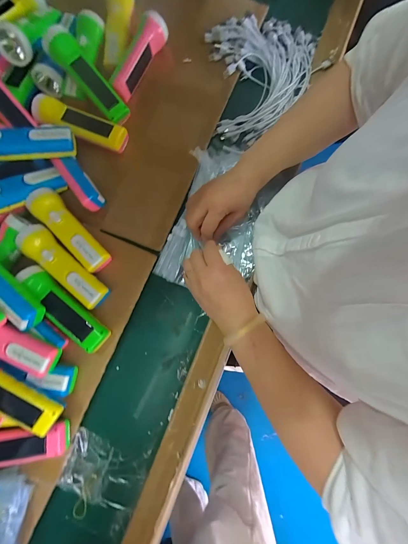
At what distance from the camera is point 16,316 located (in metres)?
0.325

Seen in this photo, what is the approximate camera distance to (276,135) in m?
0.339

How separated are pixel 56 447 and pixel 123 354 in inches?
5.73

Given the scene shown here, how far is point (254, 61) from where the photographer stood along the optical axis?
1.523ft

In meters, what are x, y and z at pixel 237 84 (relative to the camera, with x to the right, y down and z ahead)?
(0.066, -0.369, 0.467)

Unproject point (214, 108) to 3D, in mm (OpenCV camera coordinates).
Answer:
(21, -337, 490)

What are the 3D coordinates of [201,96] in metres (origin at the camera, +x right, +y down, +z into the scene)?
(-0.005, -0.336, 0.455)

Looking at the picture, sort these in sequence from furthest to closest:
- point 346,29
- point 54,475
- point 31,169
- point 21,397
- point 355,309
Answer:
point 346,29, point 31,169, point 54,475, point 21,397, point 355,309

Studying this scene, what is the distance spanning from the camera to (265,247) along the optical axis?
0.337 metres

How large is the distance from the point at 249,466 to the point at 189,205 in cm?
80.6

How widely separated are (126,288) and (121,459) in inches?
10.73

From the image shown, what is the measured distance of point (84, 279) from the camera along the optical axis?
0.373m

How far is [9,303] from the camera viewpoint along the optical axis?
12.79 inches

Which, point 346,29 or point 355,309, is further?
point 346,29

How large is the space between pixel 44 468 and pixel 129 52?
2.337 feet

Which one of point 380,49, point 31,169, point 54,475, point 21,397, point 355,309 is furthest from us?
point 31,169

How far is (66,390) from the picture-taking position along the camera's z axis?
349 millimetres

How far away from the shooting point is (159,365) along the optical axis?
0.402m

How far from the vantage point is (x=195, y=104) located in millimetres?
468

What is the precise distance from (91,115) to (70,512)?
2.132 ft

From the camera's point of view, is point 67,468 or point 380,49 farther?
point 67,468

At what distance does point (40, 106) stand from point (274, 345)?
54.6 centimetres

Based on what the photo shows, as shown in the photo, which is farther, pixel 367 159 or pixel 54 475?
pixel 54 475
